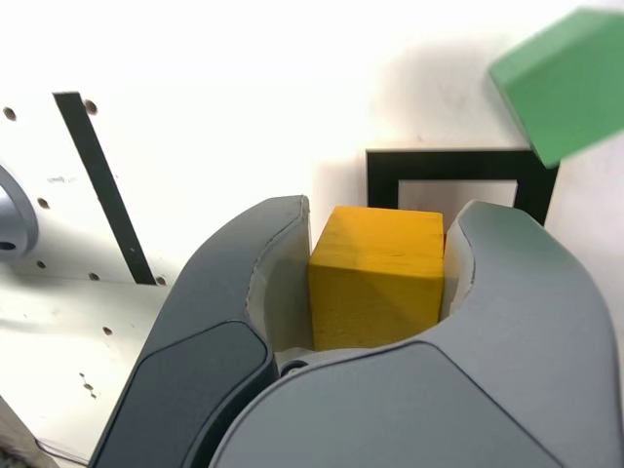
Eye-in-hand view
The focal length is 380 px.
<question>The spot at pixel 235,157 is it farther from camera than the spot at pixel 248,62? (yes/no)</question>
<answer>yes</answer>
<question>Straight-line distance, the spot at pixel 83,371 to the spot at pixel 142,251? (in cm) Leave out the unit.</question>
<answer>21.4</answer>
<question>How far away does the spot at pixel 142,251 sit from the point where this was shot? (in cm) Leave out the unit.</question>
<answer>28.8</answer>
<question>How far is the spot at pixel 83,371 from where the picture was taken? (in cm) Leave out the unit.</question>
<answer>40.5</answer>
